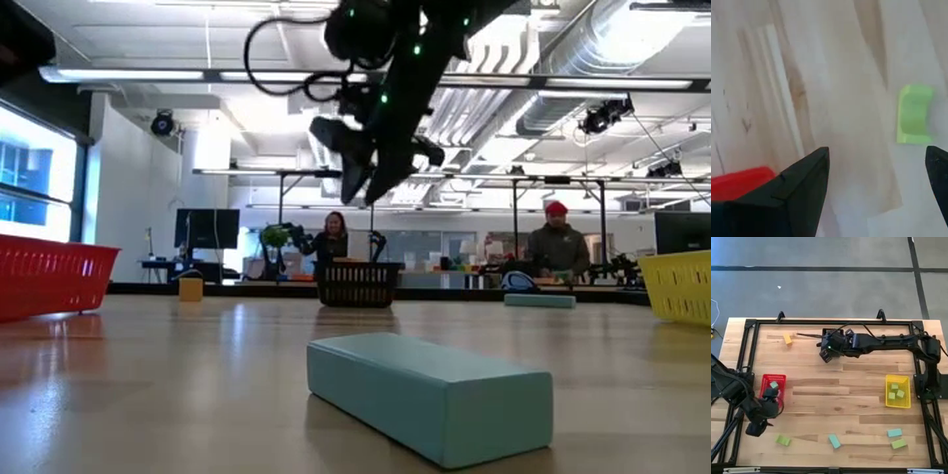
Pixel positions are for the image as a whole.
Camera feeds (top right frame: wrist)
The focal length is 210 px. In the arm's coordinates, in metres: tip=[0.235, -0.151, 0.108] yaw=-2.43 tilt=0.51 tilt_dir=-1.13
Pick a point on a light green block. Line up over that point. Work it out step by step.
Light green block: pixel (914, 115)
Where the gripper would land: (854, 153)
Gap right in the picture: about 0.068 m
Gap up in the picture: about 0.042 m
Picture right, in the arm's axes = (cos(yaw), sin(yaw)) = (cos(-2.43), sin(-2.43)) = (-0.757, -0.653)
Picture up, in the arm's axes = (-sin(yaw), cos(yaw)) = (0.653, -0.757)
Move = gap right * picture right + gap up * picture up = 0.068 * (-0.757, -0.653) + 0.042 * (0.653, -0.757) = (-0.024, -0.076) m
New position = tip + move = (0.235, -0.151) + (-0.024, -0.076) = (0.211, -0.227) m
Length of the move = sqrt((-0.024)^2 + (-0.076)^2) = 0.080 m
Lined up already (within 0.02 m)? 0.080 >= 0.02, so no
